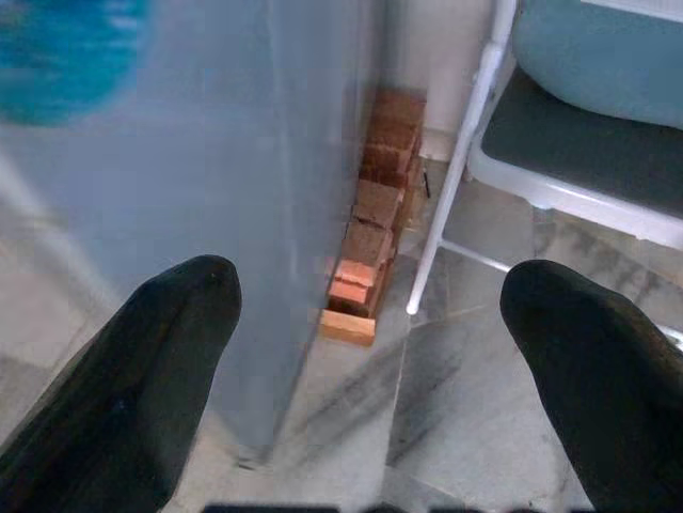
Distance of the surface at (x=43, y=399) relative to the surface at (x=394, y=404) in inches? Round it. Answer: Approx. 29 inches.
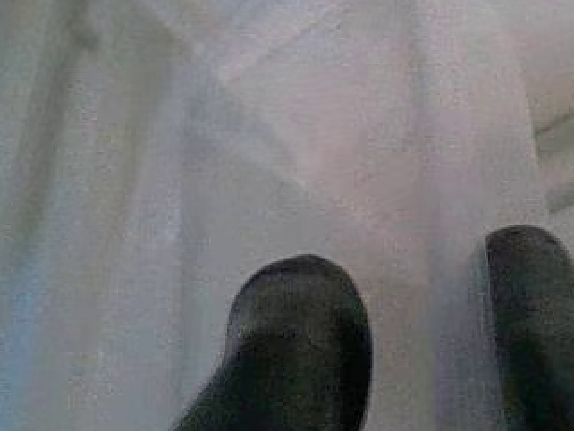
Distance of the surface at (x=324, y=304) relative to the surface at (x=149, y=8) in inches? Round it. Answer: Approx. 8 inches.
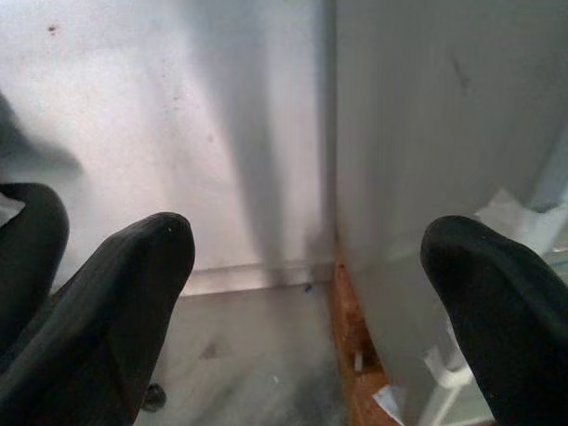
Distance of the surface at (x=204, y=18) relative to the surface at (x=539, y=279) in inches? Round it. Answer: Approx. 21 inches.
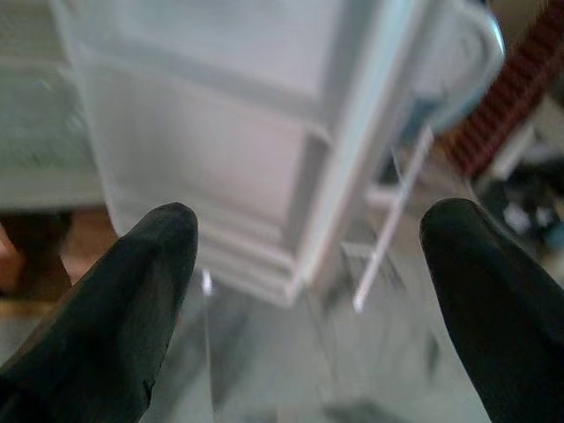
Distance of the surface at (x=427, y=114) relative to the surface at (x=120, y=114) in inches? Round it. Answer: Approx. 21 inches.
